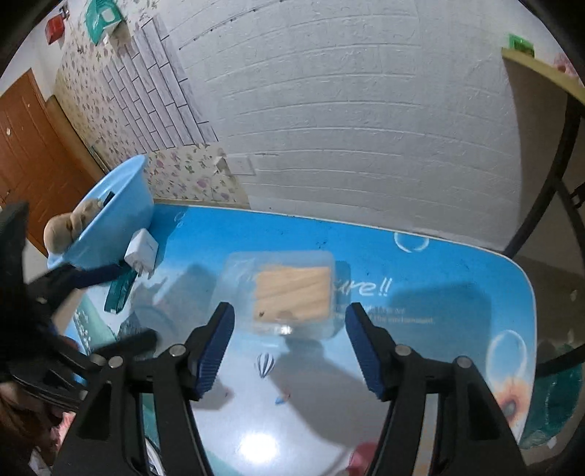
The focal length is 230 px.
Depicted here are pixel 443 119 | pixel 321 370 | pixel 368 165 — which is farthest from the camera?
pixel 368 165

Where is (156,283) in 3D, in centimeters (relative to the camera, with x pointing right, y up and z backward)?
(-15.8, -4.3, -22.8)

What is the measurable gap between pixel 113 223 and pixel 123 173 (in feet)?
0.624

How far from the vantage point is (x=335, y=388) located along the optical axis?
0.126 meters

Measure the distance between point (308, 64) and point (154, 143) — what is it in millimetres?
869

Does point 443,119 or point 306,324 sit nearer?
point 306,324

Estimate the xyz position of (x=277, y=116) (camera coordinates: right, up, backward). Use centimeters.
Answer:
(-3.9, 37.6, -57.4)

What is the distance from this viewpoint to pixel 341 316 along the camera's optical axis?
159 mm

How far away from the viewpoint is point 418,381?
5.6cm

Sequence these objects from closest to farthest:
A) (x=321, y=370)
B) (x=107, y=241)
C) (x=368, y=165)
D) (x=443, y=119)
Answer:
1. (x=321, y=370)
2. (x=107, y=241)
3. (x=443, y=119)
4. (x=368, y=165)

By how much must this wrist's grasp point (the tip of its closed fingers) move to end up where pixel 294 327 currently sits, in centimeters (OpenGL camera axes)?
(0.1, -2.2, -2.8)

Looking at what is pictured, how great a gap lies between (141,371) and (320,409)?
0.112 metres

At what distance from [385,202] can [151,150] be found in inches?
44.49

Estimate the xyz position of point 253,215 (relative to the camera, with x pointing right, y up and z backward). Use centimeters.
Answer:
(-4.3, 3.5, -25.3)

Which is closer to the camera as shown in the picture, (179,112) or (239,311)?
(239,311)

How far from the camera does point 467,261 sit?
0.148m

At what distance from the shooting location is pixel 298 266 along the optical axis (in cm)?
19.6

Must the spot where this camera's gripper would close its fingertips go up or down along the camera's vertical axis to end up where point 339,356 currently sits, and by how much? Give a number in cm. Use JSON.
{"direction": "down", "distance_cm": 3.9}

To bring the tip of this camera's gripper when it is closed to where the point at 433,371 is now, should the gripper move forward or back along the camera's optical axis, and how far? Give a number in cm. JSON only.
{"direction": "back", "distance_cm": 6.6}

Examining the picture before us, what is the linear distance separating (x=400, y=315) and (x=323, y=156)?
1.922ft

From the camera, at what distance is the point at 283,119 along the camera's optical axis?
0.575m

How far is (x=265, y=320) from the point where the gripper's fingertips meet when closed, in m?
0.045

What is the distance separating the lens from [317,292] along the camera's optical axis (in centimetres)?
16.2

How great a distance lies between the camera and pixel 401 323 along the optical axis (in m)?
0.140

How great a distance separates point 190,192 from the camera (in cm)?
113.9

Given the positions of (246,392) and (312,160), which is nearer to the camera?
(246,392)

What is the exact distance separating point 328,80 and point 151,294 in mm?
560
